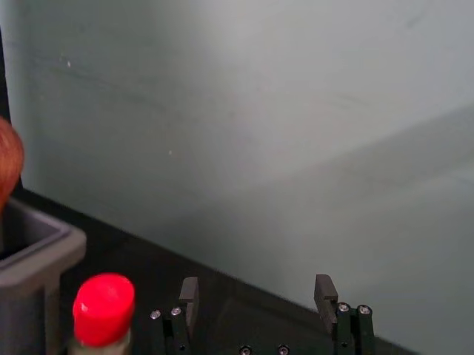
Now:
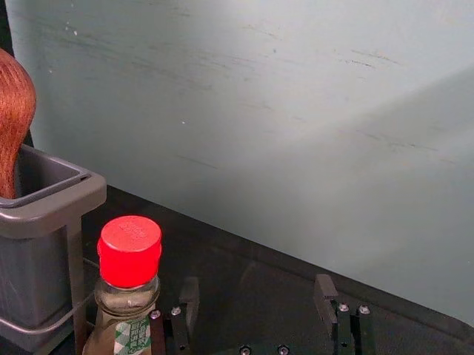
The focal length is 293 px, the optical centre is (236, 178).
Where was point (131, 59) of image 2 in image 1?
[122, 91]
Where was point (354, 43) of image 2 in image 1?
[333, 85]
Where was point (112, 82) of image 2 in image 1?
[102, 112]
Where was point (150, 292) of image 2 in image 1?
[122, 346]
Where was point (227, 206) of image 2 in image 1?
[212, 235]
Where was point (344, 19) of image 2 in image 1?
[323, 63]
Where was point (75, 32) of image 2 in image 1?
[69, 64]
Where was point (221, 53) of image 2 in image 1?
[208, 89]
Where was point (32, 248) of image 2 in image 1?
[10, 306]
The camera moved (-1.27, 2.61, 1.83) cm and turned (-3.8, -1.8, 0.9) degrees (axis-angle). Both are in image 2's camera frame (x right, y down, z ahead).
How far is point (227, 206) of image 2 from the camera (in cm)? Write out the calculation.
In image 1: (212, 235)
Lens distortion: small
With the camera's turn undone = (212, 235) rotated by (3.8, 1.8, -0.9) degrees = (222, 215)
Shift in y = 215 − 206 = 9 px, too small to triangulate
Depth ≈ 77.5 cm
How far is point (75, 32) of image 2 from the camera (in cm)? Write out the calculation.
In image 1: (69, 64)
Lens distortion: small
With the camera's turn undone = (69, 64) rotated by (3.8, 1.8, -0.9) degrees = (75, 46)
Shift in y = 46 − 32 = 14 px
Pixels from centre = 46 − 178 = -132 px
Depth = (focal length × move down − pixels from centre × move ahead) ÷ shift = (293 × 2.61 − (-132) × 1.83) ÷ 14 = (764.73 − (-241.56)) ÷ 14 = 1006.29 ÷ 14 = 71.9 cm
